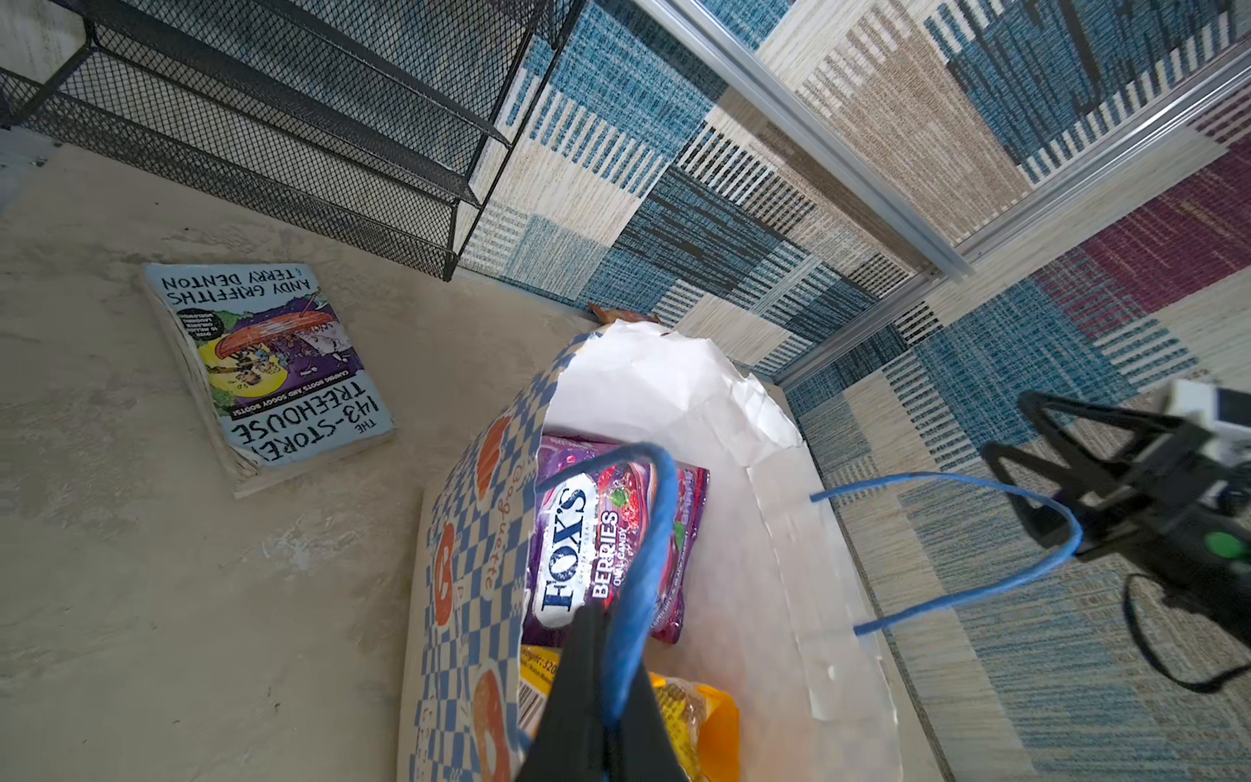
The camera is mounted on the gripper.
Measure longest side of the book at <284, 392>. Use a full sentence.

A ruler laid along the book at <284, 392> would read about 20.1 cm.

